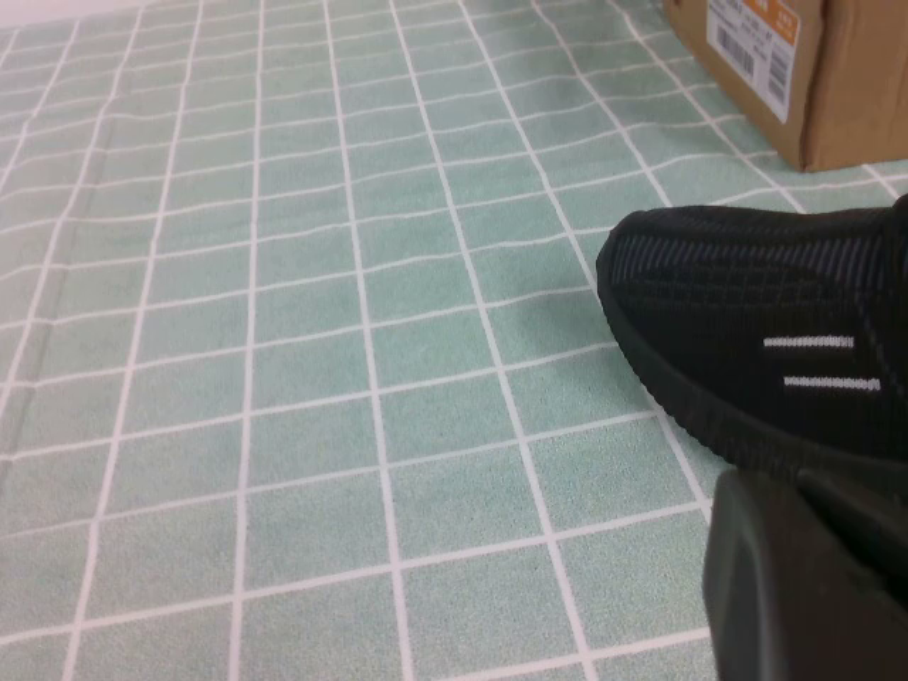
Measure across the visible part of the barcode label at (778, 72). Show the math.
Real span ≈ 1.9 cm
Edge pixels: (776, 96), (780, 54)
Apparent span = √((780 - 776)² + (96 - 54)²) = 42 px
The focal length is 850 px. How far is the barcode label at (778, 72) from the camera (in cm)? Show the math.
Distance = focal length · real span / apparent span = 850 · 1.9 / 42 = 38.5 cm
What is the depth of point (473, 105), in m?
0.485
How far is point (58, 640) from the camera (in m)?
0.250
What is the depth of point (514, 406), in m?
0.303
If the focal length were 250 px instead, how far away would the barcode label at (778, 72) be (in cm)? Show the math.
Distance = focal length · real span / apparent span = 250 · 1.9 / 42 = 11.3 cm
